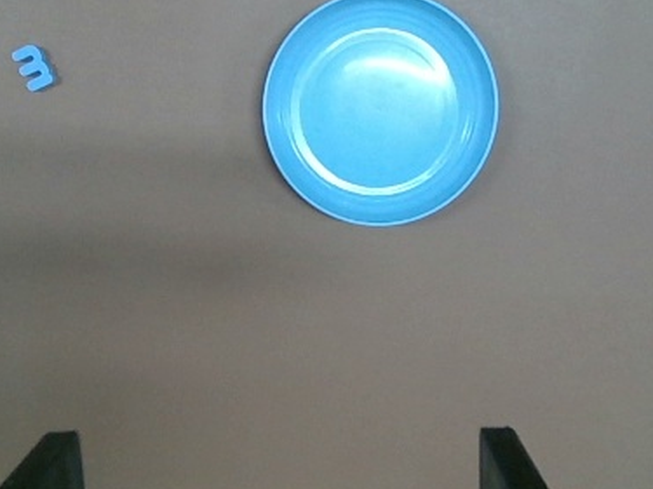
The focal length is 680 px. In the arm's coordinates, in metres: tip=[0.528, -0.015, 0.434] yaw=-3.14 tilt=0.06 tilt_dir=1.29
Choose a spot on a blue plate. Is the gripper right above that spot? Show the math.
Blue plate: at (380, 100)
Where the gripper would land: (318, 177)
Error right in the image ≈ 0.054 m
Error up in the image ≈ 0.066 m
Image right, in the arm's axes = (cos(yaw), sin(yaw)) = (cos(-3.14), sin(-3.14)) = (-1.000, -0.002)
Image up, in the arm's axes = (-sin(yaw), cos(yaw)) = (0.002, -1.000)
Move = error right × image right + error up × image up = 0.054 × (-1.000, -0.002) + 0.066 × (0.002, -1.000) = (-0.054, -0.066) m
Target = tip + move = (0.528, -0.015) + (-0.054, -0.066) = (0.474, -0.081) m
Length of the move = √((-0.054)² + (-0.066)²) = 0.085 m
Lined up (within 0.02 m)? 0.085 ≥ 0.02, so no
